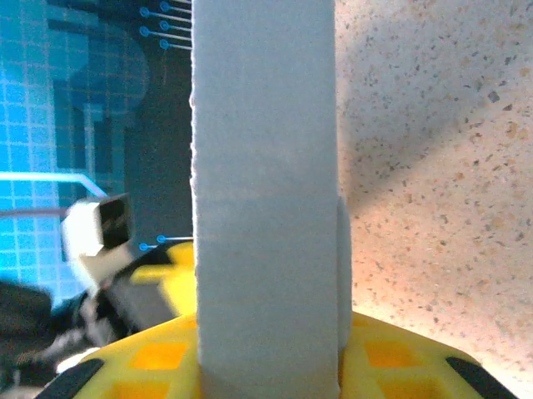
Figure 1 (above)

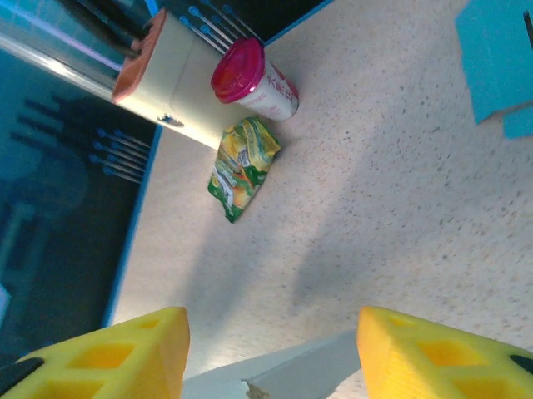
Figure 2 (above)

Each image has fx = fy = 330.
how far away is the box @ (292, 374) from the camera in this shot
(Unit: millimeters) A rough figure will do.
199
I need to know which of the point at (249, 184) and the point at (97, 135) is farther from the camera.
point at (97, 135)
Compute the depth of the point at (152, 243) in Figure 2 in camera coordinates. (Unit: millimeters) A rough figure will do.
714
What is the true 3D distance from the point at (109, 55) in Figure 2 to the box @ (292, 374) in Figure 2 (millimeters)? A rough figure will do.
823
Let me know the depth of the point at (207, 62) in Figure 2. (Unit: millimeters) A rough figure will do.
487
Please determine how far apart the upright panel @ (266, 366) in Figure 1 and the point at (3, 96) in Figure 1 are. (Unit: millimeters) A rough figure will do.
773
